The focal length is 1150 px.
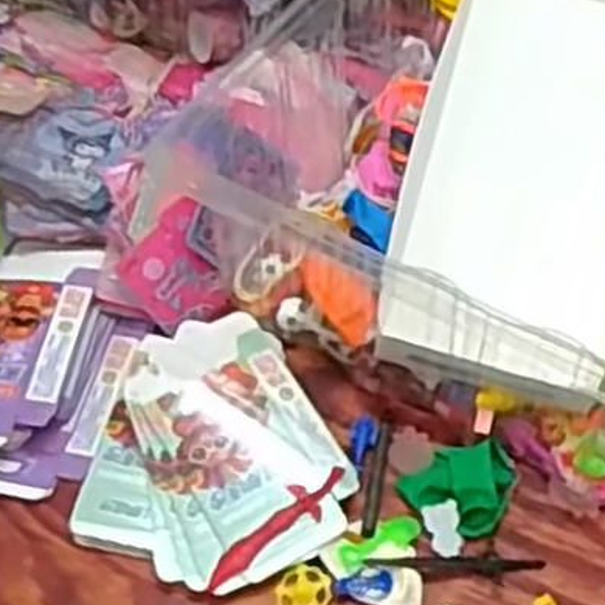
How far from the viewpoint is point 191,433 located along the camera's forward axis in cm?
65.4

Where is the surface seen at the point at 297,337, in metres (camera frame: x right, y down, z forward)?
(-0.003, 0.022, 0.720)

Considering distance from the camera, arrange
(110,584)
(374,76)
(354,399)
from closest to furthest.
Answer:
(110,584), (354,399), (374,76)

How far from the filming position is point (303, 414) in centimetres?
66.7

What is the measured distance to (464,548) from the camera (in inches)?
25.08

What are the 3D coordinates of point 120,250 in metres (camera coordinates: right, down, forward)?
(-0.110, -0.032, 0.712)

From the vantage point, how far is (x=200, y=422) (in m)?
0.658

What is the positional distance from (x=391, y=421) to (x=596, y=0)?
353 mm

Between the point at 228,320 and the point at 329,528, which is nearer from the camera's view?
the point at 329,528

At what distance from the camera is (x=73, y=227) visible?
2.449 ft

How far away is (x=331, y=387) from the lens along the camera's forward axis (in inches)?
27.64

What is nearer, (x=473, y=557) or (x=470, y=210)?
(x=473, y=557)

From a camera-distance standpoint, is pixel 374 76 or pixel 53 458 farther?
pixel 374 76

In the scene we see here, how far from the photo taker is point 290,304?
27.90 inches

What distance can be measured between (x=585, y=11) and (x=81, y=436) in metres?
0.461

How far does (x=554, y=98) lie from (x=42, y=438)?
42.9 cm

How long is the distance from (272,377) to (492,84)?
293 millimetres

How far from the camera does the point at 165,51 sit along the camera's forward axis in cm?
83.5

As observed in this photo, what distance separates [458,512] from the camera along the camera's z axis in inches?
25.27

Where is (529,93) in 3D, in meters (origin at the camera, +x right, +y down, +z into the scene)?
(0.165, -0.151, 0.822)

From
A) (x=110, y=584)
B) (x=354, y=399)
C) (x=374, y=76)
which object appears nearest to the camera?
(x=110, y=584)

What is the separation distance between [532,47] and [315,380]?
306 mm

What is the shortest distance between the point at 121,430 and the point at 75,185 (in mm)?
174
